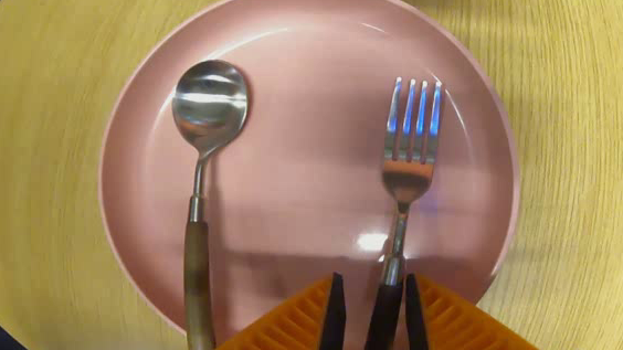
**Find the distance between the spot at pixel (271, 38) and the pink plate at (312, 43). (in m)**
0.024

**Measure how far the spot at pixel (537, 135) and the spot at pixel (247, 175) are from each other. (in m)**
0.151

**how far away is the pink plate at (312, 43) from the camera in this shot
(in m)**
0.178

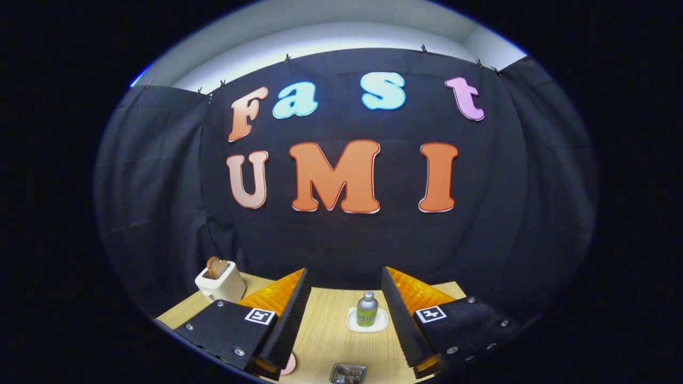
**Find the distance between the small bottle at (367, 308) and the spot at pixel (351, 184). (in m)**
0.454

**Measure how far the spot at pixel (216, 108) and the spot at pixel (292, 119) are from each other. (in m)**
0.643

**how far away is the small bottle at (367, 308) from the camera in this shot
(in m)**
0.366

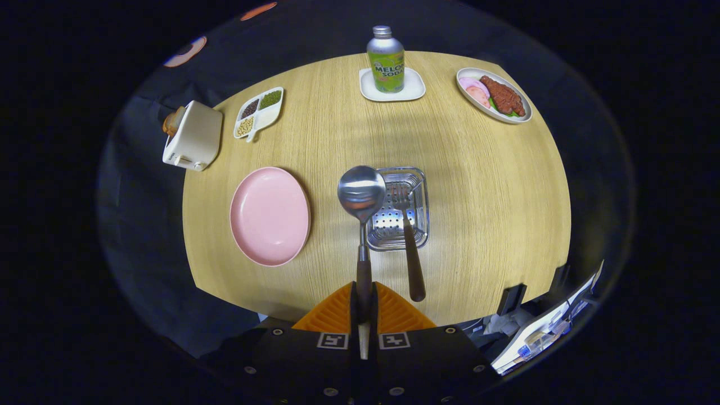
**Find the distance between the oval pink plate at (270, 216) and the round table at (478, 214). (in m)**
0.383

**Measure how far the perforated metal floor at (419, 225) and the spot at pixel (395, 163) are from each other. (in m)**
0.123

**how far away is the spot at pixel (339, 139) from the camera in this shot
(in m)**
0.320

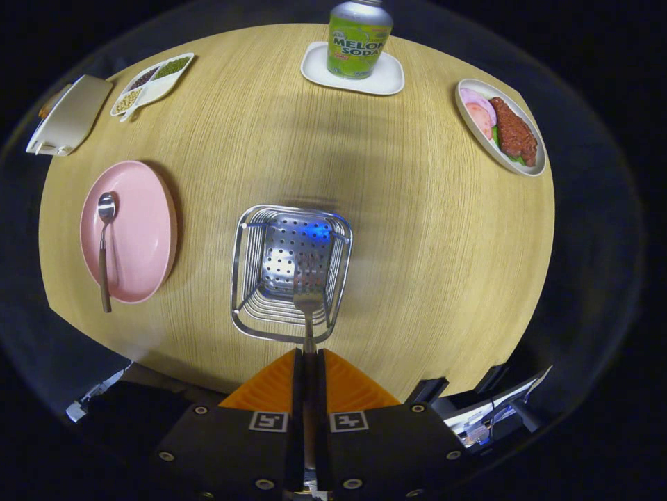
**Find the distance between the spot at pixel (147, 262) and the pink plate at (138, 229). (in m)**
0.052

**Measure how far the spot at pixel (420, 390) and the spot at pixel (391, 106) are from each other. (in m)**
0.462

**how far away is the pink plate at (138, 229) from the camera in this shot
(in m)**
0.216

